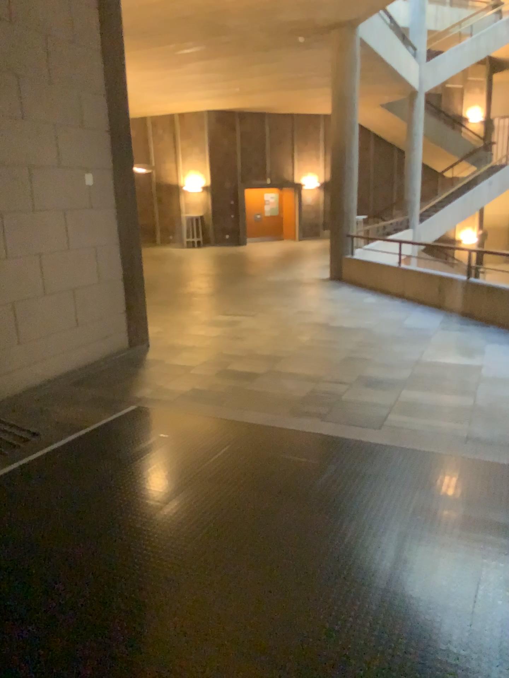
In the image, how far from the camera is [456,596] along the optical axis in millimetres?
2283

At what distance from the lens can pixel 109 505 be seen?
3023 millimetres

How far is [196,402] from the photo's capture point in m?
4.78

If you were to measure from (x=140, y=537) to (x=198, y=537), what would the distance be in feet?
0.94

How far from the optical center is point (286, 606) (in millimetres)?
2215

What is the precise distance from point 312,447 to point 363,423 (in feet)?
2.01

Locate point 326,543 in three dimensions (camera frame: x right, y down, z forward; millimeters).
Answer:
(348, 1014, 2656)

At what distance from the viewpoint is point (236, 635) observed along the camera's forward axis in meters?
2.05

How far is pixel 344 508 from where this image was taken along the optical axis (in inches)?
117

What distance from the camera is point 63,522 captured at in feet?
9.41

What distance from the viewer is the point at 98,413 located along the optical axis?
15.0ft

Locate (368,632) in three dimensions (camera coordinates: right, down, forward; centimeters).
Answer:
(43, 113, 208)

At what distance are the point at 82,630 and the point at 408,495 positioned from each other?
1860mm

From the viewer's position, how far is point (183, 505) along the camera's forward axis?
3.03m

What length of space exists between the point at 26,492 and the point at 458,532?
2385 mm

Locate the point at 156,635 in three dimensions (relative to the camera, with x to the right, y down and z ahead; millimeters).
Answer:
(-361, 1133, 2062)
